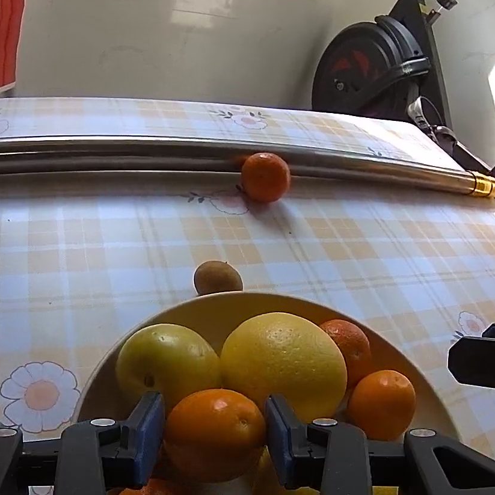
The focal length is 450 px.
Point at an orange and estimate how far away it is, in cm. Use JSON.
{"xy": [215, 433], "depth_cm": 13.0}
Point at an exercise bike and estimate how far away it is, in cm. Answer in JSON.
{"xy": [382, 67], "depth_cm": 110.2}
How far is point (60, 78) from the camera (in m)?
1.245
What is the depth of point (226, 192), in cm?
35.7
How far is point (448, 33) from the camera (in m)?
1.105
